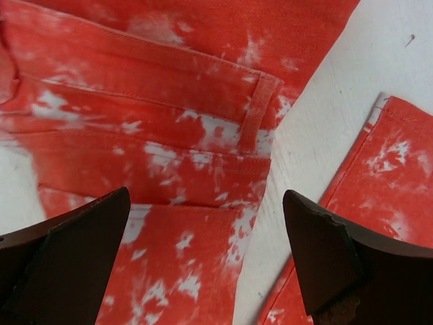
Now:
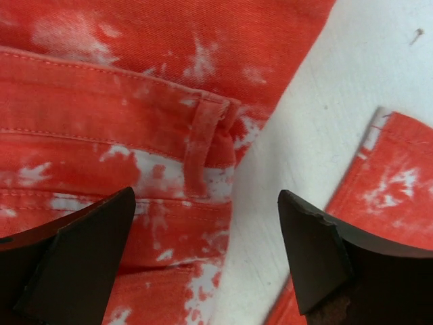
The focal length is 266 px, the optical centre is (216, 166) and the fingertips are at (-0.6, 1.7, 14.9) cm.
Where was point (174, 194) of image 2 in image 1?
[229, 150]
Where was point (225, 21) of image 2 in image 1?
[272, 23]
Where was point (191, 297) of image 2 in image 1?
[234, 234]
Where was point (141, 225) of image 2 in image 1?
[206, 172]
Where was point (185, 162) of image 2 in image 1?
[243, 124]
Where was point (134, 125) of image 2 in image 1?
[203, 95]
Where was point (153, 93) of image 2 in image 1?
[221, 71]
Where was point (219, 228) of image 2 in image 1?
[261, 178]
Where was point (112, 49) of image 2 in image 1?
[185, 40]
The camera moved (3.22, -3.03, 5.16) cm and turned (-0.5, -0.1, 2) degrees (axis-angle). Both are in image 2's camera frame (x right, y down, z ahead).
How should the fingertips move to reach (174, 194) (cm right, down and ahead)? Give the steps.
In image 1: (229, 150)
Lens distortion: small
Corrected for the turn = (229, 150) rotated by (0.5, 0.1, -2) degrees = (229, 147)
Shift in x = 229 - 174 = 55 px
Pixels from centre = 229 - 216 = 13 px
Depth = (focal length * move right - pixels from centre * move ahead) / shift = (266 * 3.22 - 13 * 5.16) / 55 = (856.52 - 67.08) / 55 = 789.44 / 55 = 14.4 cm
Right of the camera = (x - centre x) * depth / focal length = (174 - 216) * 14.4 / 266 = -2.3 cm
Down from the camera = (y - centre y) * depth / focal length = (194 - 166) * 14.4 / 266 = 1.5 cm
Offset = (right, down, depth) - fingertips = (-2.3, 1.5, 14.4) - (-0.6, 1.7, 14.9) = (-1.7, -0.2, -0.5) cm
If I closed now, would that point be between the fingertips? yes
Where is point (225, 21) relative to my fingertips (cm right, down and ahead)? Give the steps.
In image 1: (272, 23)
Lens distortion: small
Corrected for the turn = (272, 23) rotated by (0.5, 0.1, -2) degrees = (268, 18)
Shift in x = 268 - 225 = 43 px
Pixels from centre = 268 - 216 = 52 px
Depth = (focal length * move right - pixels from centre * move ahead) / shift = (266 * 3.22 - 52 * 5.16) / 43 = (856.52 - 268.32) / 43 = 588.2 / 43 = 13.7 cm
Right of the camera = (x - centre x) * depth / focal length = (225 - 216) * 13.7 / 266 = 0.5 cm
Down from the camera = (y - centre y) * depth / focal length = (21 - 166) * 13.7 / 266 = -7.5 cm
Offset = (right, down, depth) - fingertips = (0.5, -7.5, 13.7) - (-0.6, 1.7, 14.9) = (1.1, -9.2, -1.2) cm
If I closed now, would that point be between the fingertips? no
